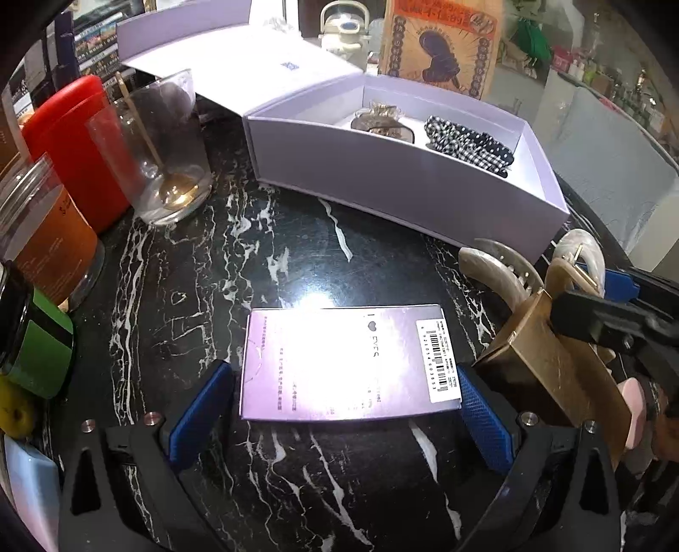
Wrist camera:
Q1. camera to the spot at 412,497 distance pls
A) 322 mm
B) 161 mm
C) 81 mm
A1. C

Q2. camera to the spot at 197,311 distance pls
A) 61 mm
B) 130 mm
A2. B

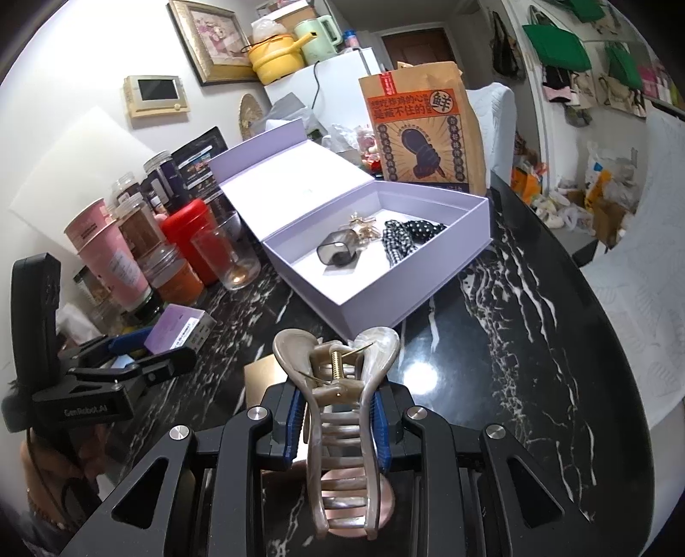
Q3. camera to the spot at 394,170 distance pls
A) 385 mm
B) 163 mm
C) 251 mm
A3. A

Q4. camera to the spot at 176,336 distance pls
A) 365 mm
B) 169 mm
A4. B

